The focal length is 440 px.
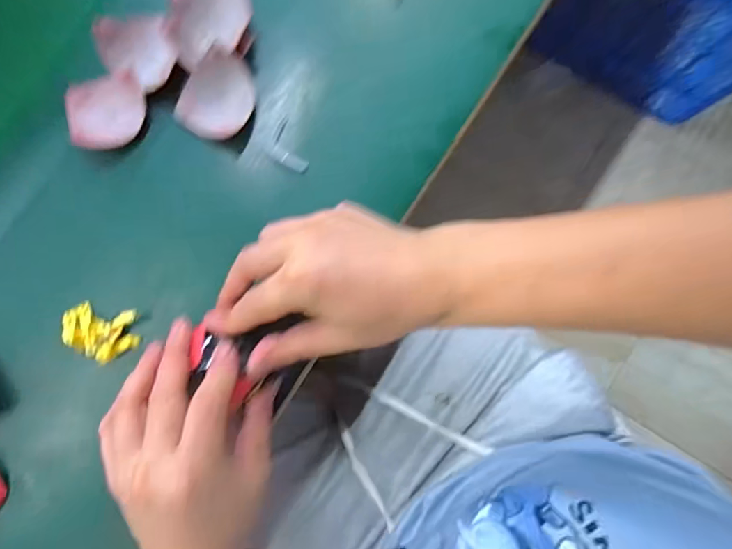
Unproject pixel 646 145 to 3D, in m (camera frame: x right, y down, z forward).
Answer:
(0.656, -0.306, 1.124)

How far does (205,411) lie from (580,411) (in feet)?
1.135

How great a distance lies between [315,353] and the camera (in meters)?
0.282

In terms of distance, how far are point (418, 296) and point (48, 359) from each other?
0.977ft

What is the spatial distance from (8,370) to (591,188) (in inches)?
46.82

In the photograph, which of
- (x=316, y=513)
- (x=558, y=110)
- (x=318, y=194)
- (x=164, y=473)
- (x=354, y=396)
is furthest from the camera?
(x=558, y=110)

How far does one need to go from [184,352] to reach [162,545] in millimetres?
111

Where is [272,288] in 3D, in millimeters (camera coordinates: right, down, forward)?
(-56, 8, 255)

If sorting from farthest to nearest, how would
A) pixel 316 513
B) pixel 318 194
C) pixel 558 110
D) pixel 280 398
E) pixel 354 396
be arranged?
1. pixel 558 110
2. pixel 354 396
3. pixel 316 513
4. pixel 318 194
5. pixel 280 398

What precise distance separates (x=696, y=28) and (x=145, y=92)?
106.4cm

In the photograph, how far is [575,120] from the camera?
1127 millimetres

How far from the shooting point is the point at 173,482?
9.28 inches

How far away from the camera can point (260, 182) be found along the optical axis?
13.69 inches

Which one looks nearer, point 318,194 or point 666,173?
point 318,194

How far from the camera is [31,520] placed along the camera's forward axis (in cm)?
31.5

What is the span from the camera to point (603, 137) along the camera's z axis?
3.722ft

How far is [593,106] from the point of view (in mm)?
1121

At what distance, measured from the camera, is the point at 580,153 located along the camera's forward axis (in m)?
1.138

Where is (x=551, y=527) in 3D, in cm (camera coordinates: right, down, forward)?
(10.9, 15.1, 27.7)

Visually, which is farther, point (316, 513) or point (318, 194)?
point (316, 513)

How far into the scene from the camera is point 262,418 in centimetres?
29.2

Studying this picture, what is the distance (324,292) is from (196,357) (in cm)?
10.9

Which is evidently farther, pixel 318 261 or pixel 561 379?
pixel 561 379
